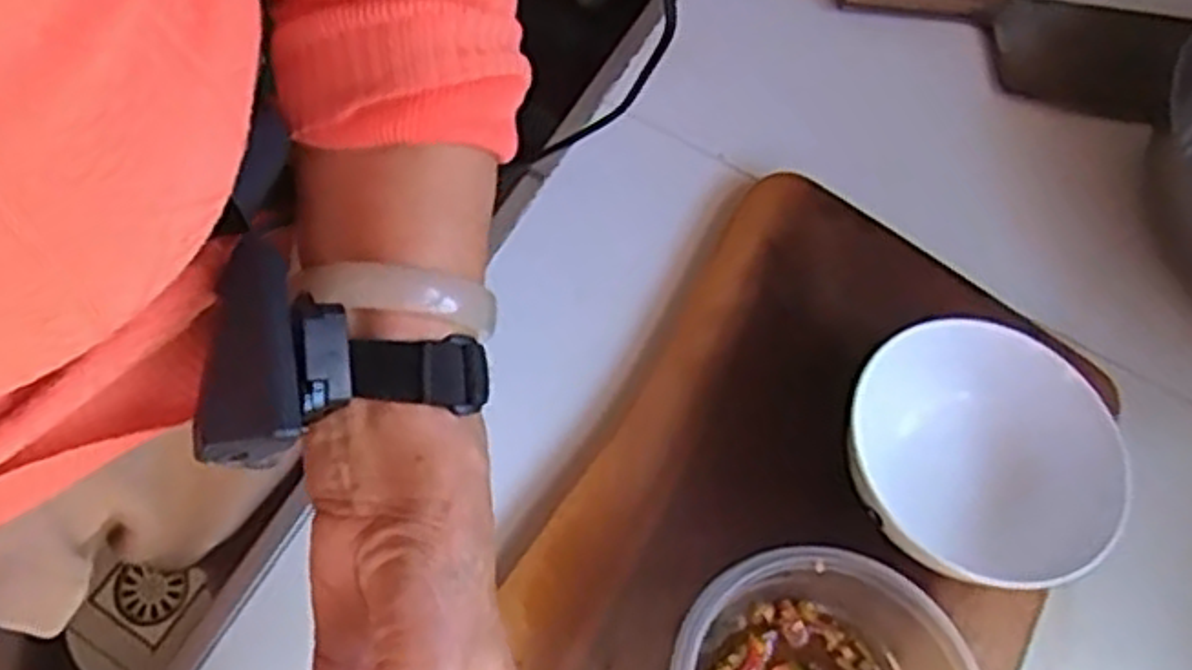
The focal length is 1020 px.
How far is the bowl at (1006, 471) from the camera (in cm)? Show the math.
Edges: (847, 455), (1128, 455)
Physical size ≈ 13.9 cm
Apparent size = 1128 - 847 = 281 px
Distance = focal length × physical size / apparent size = 1020 × 13.9 / 281 = 50.5 cm
